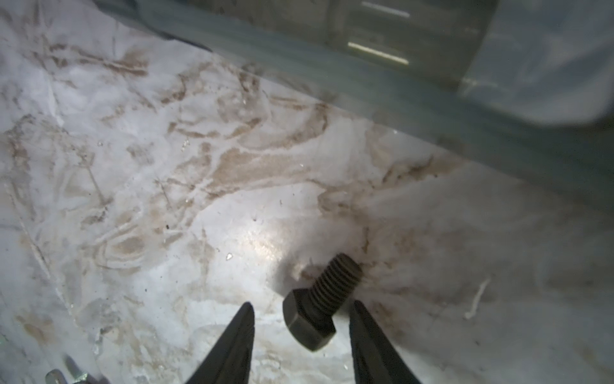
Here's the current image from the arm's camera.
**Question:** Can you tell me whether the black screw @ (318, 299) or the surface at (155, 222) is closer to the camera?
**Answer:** the black screw @ (318, 299)

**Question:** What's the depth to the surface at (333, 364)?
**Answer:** 105 mm

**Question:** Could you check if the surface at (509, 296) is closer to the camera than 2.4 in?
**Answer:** no

